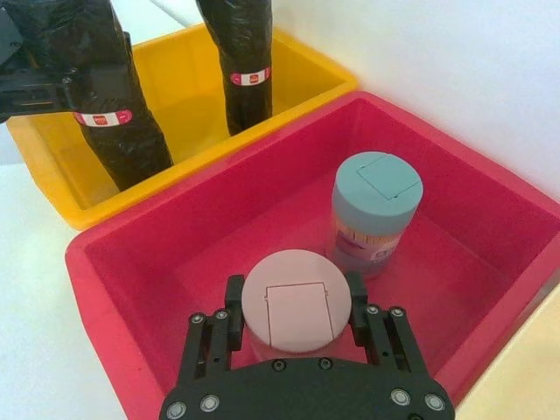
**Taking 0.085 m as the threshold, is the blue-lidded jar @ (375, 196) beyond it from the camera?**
Yes

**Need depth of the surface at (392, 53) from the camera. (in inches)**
10.3

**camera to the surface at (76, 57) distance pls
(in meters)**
0.181

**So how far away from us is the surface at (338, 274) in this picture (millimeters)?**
153

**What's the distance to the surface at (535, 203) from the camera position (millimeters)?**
203

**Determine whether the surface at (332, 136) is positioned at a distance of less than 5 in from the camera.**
No

